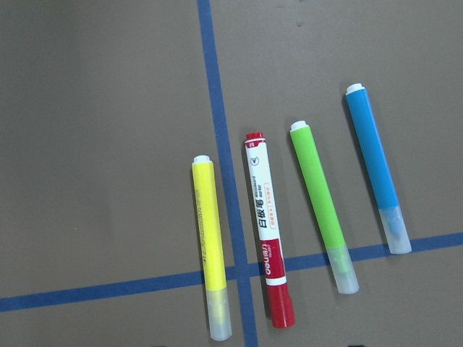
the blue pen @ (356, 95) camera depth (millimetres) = 256
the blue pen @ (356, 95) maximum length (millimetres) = 133
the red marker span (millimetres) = 144
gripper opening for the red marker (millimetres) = 14
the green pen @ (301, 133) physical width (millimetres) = 14
